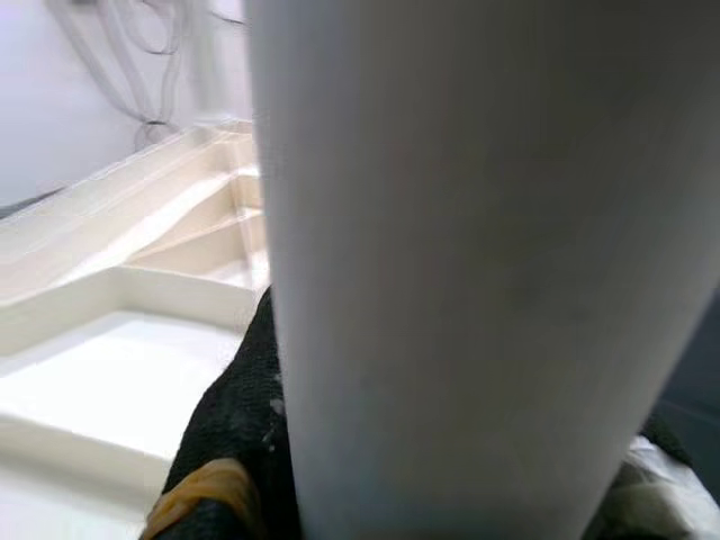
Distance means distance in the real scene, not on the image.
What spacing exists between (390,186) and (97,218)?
0.388 meters

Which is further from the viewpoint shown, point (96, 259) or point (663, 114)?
point (96, 259)

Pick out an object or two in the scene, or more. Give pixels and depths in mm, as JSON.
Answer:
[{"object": "leg", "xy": [473, 270], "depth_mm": 45}]

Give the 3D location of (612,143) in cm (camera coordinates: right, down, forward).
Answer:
(2.2, -1.0, 3.9)

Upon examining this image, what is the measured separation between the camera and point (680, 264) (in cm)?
4.7

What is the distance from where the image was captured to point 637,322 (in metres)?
0.049

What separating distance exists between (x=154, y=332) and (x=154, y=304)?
0.73 inches

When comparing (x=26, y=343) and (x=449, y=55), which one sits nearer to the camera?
(x=449, y=55)

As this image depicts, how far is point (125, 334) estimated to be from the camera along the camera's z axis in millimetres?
266

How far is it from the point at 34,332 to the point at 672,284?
308mm

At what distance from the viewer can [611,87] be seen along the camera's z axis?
0.122 feet

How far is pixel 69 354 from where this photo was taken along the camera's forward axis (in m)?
0.255

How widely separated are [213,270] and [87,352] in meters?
0.090

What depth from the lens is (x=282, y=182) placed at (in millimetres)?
49

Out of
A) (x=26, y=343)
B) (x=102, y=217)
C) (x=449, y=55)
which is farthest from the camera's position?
(x=102, y=217)

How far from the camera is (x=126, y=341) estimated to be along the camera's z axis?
263mm

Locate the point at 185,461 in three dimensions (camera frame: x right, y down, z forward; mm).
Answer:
(-24, 27, 63)

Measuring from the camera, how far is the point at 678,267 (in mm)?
47
